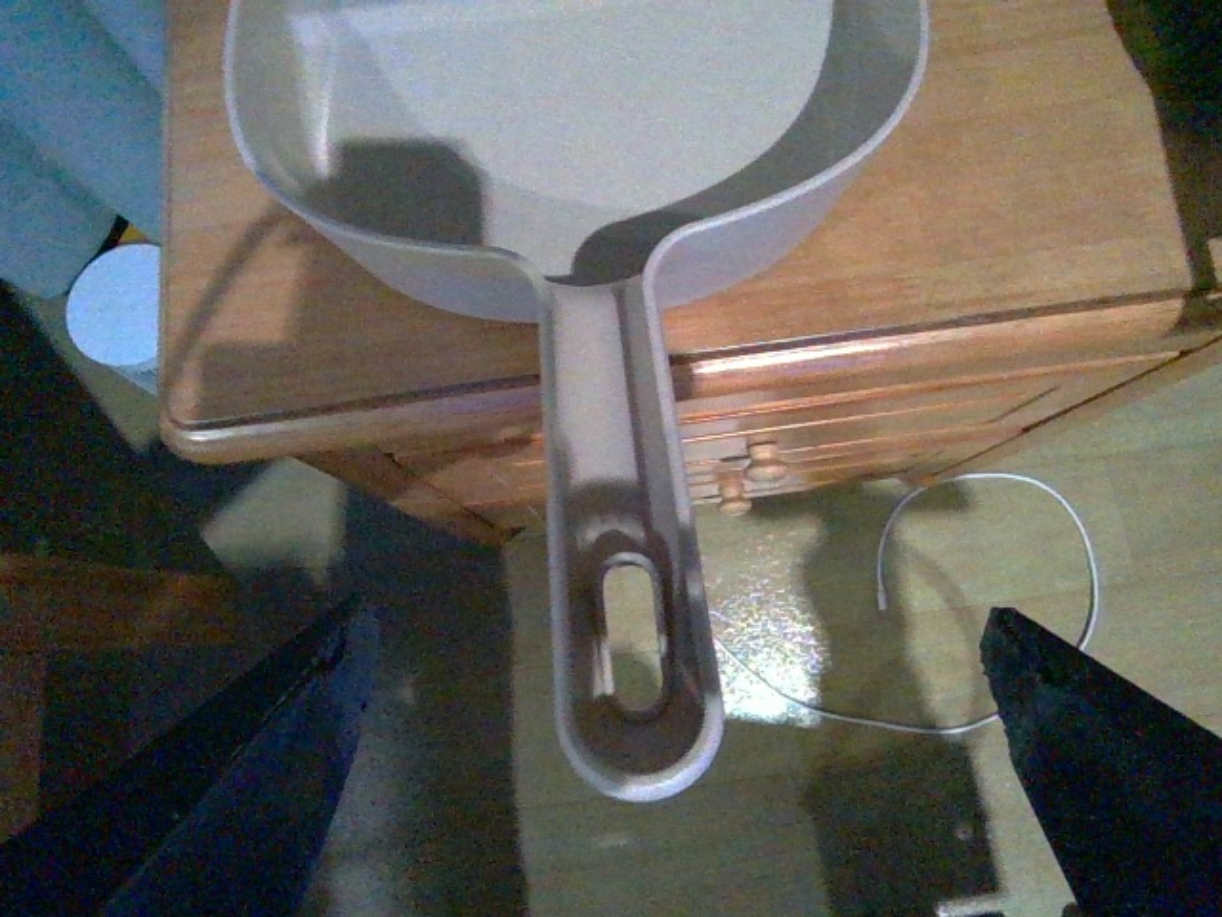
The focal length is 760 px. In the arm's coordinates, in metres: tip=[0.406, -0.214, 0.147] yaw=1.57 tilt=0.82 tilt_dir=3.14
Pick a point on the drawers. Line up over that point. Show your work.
Drawers: at (762, 461)
Where the gripper would land: (647, 656)
Offset right in the image ≈ 0.081 m
Offset up in the image ≈ 0.122 m
Image right, in the arm's axes = (cos(yaw), sin(yaw)) = (cos(1.57), sin(1.57)) = (0.001, 1.000)
Image up, in the arm's axes = (-sin(yaw), cos(yaw)) = (-1.000, 0.001)
Move = offset right × image right + offset up × image up = 0.081 × (0.001, 1.000) + 0.122 × (-1.000, 0.001) = (-0.122, 0.081) m
New position = tip + move = (0.406, -0.214) + (-0.122, 0.081) = (0.284, -0.133) m
Length of the move = √((-0.122)² + 0.081²) = 0.146 m
Lined up to begin with (within 0.02 m)? 0.146 ≥ 0.02, so no
